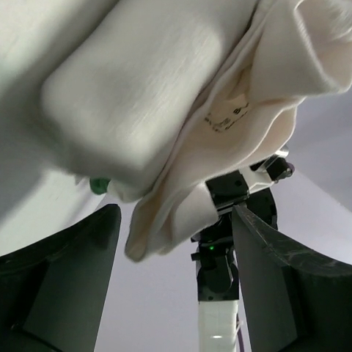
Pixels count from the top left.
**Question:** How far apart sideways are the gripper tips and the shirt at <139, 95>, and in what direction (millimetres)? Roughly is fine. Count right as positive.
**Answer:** -6

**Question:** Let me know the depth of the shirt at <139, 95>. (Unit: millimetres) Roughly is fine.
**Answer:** 73

